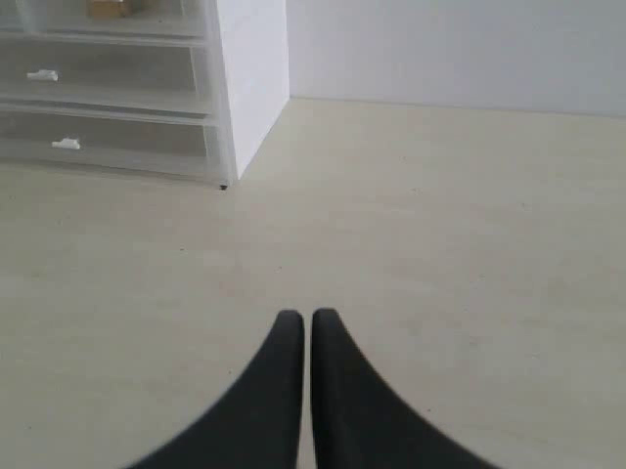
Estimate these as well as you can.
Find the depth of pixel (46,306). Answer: 0.361 meters
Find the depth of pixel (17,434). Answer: 0.279 meters
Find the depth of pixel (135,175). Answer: 0.514 meters
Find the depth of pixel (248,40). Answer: 0.490 meters
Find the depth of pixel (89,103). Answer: 0.476 meters
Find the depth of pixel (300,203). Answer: 0.469 meters
